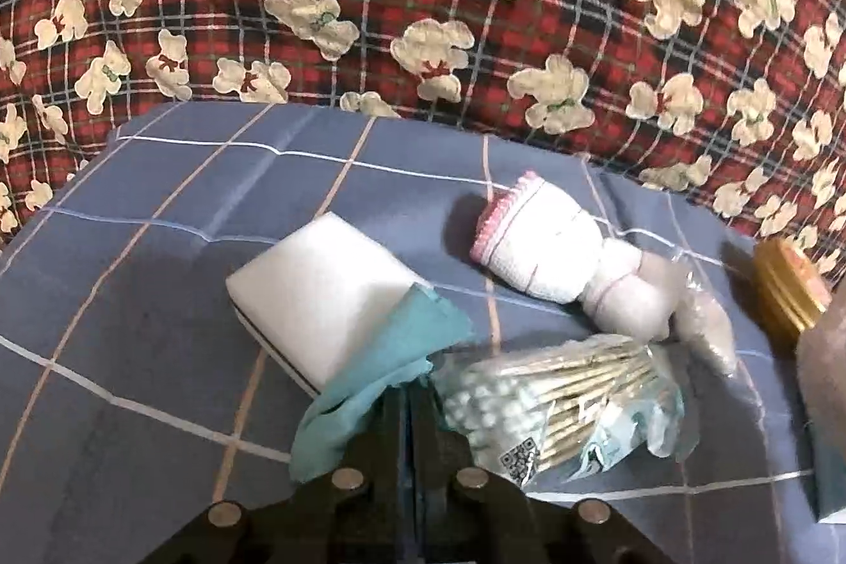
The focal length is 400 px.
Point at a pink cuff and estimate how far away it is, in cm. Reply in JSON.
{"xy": [544, 255], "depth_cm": 17.2}
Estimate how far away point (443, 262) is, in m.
0.195
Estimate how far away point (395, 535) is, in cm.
6.5
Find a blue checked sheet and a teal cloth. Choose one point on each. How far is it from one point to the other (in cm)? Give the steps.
Blue checked sheet: at (140, 305), depth: about 14.5 cm
Teal cloth: at (371, 369), depth: about 11.6 cm
Offset in the image plane: about 10.6 cm
Depth offset = 14.5 - 11.6 = 2.9 cm
Total distance = sqrt(offset in the image plane^2 + depth offset^2) = sqrt(10.6^2 + 2.9^2) = 11.0 cm
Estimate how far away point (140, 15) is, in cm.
23.0
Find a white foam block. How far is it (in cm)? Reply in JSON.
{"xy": [320, 298], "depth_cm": 13.4}
